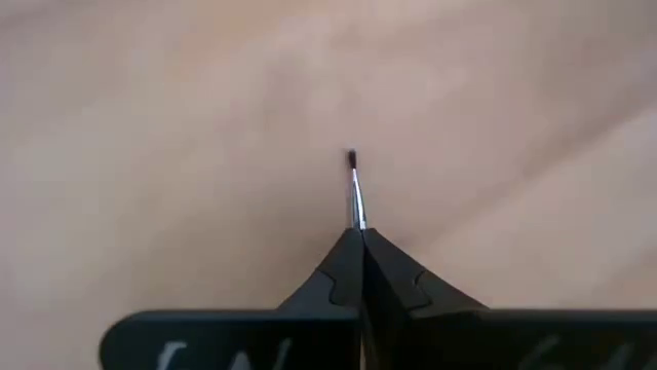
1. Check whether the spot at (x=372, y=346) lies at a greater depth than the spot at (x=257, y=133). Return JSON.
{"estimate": false}
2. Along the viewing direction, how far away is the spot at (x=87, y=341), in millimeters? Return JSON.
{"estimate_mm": 99}
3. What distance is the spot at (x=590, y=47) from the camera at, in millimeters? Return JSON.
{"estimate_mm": 131}
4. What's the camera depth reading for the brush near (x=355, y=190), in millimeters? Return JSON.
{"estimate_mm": 113}
